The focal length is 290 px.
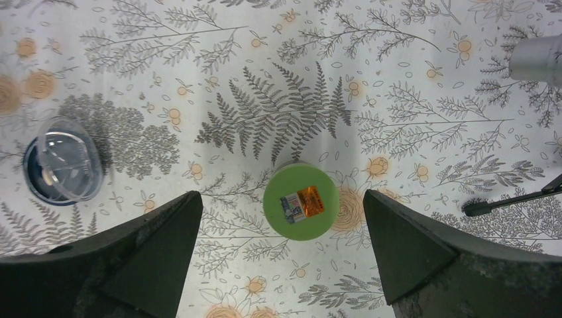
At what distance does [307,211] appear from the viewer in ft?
0.600

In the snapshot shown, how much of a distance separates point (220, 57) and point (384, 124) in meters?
0.177

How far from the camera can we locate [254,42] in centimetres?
28.5

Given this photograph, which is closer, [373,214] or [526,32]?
[373,214]

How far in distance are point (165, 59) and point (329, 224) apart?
9.07 inches

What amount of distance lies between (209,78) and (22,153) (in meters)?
0.209

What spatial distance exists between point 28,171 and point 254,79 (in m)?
0.238

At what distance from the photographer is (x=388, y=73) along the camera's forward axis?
0.284m

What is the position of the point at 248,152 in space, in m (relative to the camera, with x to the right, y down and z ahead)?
(-0.036, -0.010, 0.289)

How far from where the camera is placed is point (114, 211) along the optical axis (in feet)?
0.960

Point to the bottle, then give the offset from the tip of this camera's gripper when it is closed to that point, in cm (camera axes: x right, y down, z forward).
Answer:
[301,202], offset (1.2, 0.7, 3.3)

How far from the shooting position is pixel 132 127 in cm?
28.9

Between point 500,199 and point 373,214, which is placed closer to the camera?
point 373,214

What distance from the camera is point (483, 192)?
0.943 feet

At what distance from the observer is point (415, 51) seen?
28.3cm

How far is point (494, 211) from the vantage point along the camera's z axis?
28.8cm

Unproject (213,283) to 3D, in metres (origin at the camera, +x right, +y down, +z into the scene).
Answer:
(-0.073, 0.125, 0.294)
